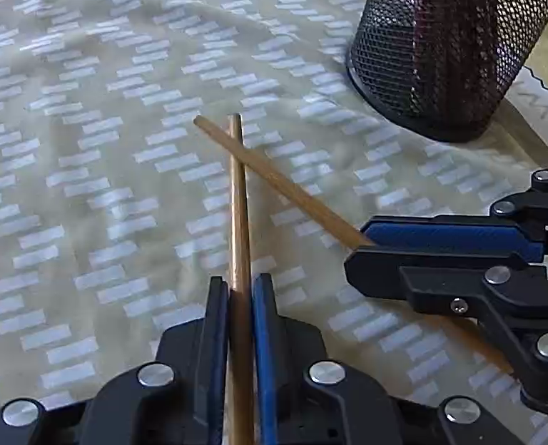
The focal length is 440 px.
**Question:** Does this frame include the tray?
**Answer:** No

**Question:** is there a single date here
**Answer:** No

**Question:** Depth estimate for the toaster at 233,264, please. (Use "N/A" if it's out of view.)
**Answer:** N/A

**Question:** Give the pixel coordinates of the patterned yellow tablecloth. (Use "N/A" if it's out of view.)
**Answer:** 62,113

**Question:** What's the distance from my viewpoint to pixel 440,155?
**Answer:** Approximately 17.8cm

